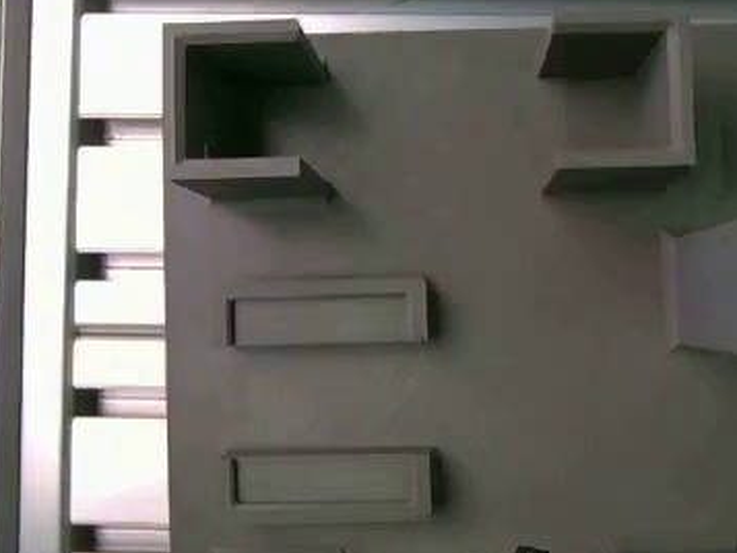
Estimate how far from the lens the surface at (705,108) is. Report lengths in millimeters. 223 mm.
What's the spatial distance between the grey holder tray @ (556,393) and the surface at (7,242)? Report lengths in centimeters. 16.7 cm.
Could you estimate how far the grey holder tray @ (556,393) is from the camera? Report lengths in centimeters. 22.5 cm.
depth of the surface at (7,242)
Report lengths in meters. 0.252 m.
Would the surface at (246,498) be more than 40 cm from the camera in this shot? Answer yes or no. No.
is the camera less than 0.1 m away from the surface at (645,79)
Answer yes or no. No.
